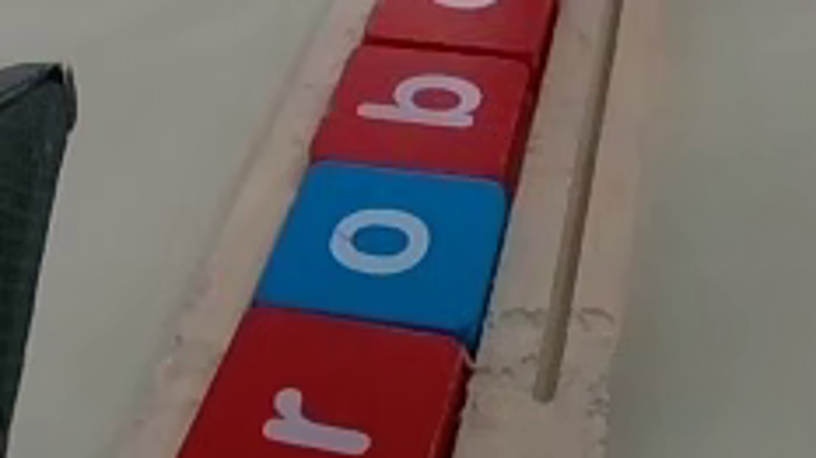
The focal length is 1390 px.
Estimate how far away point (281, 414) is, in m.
0.165
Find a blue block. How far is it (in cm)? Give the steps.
Location: (383, 246)
Opposite edges: (285, 223), (491, 265)
Size in the image = √((491 - 285)² + (265 - 223)²) = 210 px
True size ≈ 3.0 cm
Depth = focal length × true size / size in the image = 1390 × 3.0 / 210 = 19.9 cm
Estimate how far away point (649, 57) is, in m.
0.236
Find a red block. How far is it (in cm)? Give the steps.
Location: (320, 438)
Opposite edges: (202, 406), (450, 452)
Size in the image = √((450 - 202)² + (452 - 406)²) = 252 px
True size ≈ 3.1 cm
Depth = focal length × true size / size in the image = 1390 × 3.1 / 252 = 17.1 cm
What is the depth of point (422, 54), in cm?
22.8
